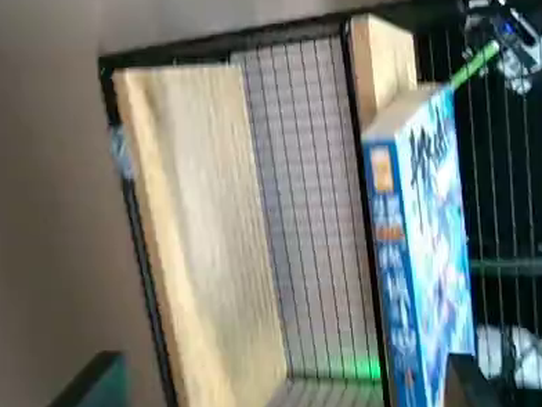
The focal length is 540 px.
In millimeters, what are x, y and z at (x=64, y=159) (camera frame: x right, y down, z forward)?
(-108, -23, 291)

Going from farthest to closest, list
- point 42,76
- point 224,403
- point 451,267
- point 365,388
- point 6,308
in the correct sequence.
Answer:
point 365,388 > point 224,403 > point 451,267 > point 42,76 > point 6,308

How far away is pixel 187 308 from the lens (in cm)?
36.2

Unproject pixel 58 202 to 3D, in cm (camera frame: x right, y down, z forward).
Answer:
(-10.8, -0.1, 28.6)

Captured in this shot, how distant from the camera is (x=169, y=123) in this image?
0.35 m

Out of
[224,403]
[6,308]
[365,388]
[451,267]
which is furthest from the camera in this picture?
[365,388]

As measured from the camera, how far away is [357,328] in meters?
0.49

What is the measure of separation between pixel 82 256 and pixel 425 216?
0.18 meters

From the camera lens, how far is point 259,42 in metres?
0.32

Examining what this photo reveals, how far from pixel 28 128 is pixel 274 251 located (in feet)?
0.84

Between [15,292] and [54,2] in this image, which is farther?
[54,2]

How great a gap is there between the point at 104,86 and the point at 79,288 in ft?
0.38

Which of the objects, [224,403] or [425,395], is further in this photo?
[224,403]

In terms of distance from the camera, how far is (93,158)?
1.016 feet

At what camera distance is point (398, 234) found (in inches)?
9.44

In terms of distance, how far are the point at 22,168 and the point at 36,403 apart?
113 mm

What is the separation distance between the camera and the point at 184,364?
1.170ft

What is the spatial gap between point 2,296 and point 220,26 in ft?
0.92

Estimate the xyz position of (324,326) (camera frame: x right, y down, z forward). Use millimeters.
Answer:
(50, 113, 499)

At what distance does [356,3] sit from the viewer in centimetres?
85.6

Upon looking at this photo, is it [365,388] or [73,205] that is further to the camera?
[365,388]

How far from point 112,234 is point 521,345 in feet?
2.94

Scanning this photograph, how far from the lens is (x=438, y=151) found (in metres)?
0.30
